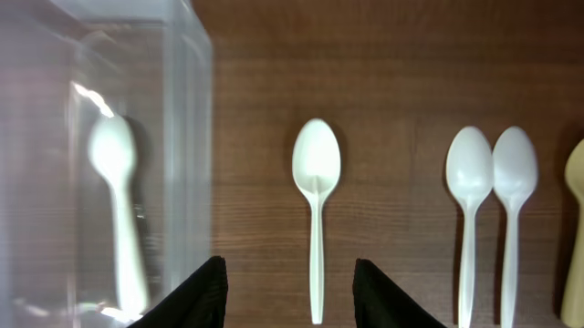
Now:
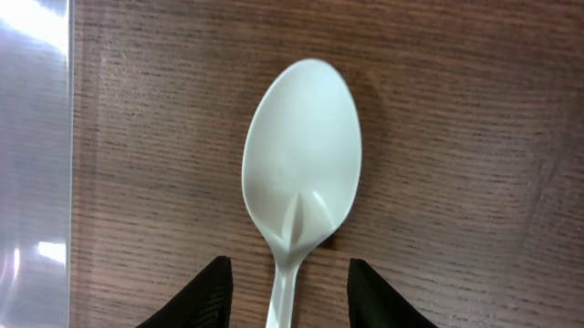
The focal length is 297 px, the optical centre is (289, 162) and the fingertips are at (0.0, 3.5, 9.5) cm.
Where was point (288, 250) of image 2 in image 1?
[317, 199]
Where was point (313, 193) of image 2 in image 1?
[322, 174]
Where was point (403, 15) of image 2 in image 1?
[345, 98]
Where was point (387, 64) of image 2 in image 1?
[342, 117]
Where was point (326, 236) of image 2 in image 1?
[331, 191]
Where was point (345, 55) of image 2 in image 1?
[325, 116]
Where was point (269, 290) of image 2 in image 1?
[309, 224]
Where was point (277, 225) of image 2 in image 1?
[311, 189]
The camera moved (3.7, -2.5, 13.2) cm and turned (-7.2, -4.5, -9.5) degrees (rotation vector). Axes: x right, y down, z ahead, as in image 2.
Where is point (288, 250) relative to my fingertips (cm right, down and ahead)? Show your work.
Same point in image 1: (317, 199)
Lens distortion: small
Without the rotation = (317, 199) rotated by (7.2, 4.5, 9.5) degrees = (337, 168)
Disparity in y = 168 - 250 = -82 px
Pixels from centre = 168 - 162 = 6 px
Depth = (focal length * move down - pixels from centre * move ahead) / disparity = (297 * (-2.5) - 6 * 13.2) / (-82) = (-742.5 - 79.2) / (-82) = -821.7 / (-82) = 10.0 cm
Right of the camera = (x - centre x) * depth / focal length = (288 - 289) * 10.0 / 297 = 0.0 cm
Down from the camera = (y - centre y) * depth / focal length = (250 - 162) * 10.0 / 297 = 3.0 cm
Offset = (right, down, depth) - fingertips = (0.0, 3.0, 10.0) - (0.0, 3.5, 9.5) = (0.0, -0.5, 0.5) cm
Would the fingertips close on that exact spot? maybe
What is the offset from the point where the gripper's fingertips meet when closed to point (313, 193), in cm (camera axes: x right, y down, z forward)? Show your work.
Same point in image 1: (322, 174)
Lens distortion: small
Without the rotation = (322, 174) rotated by (7.2, 4.5, 9.5) degrees = (347, 144)
Disparity in y = 144 - 193 = -49 px
Pixels from centre = 144 - 162 = -18 px
Depth = (focal length * move down - pixels from centre * move ahead) / disparity = (297 * (-2.5) - (-18) * 13.2) / (-49) = (-742.5 - (-237.6)) / (-49) = -504.9 / (-49) = 10.3 cm
Right of the camera = (x - centre x) * depth / focal length = (313 - 289) * 10.3 / 297 = 0.8 cm
Down from the camera = (y - centre y) * depth / focal length = (193 - 162) * 10.3 / 297 = 1.1 cm
Offset = (right, down, depth) - fingertips = (0.8, 1.1, 10.3) - (0.0, 3.5, 9.5) = (0.8, -2.4, 0.8) cm
Would the fingertips close on that exact spot? no
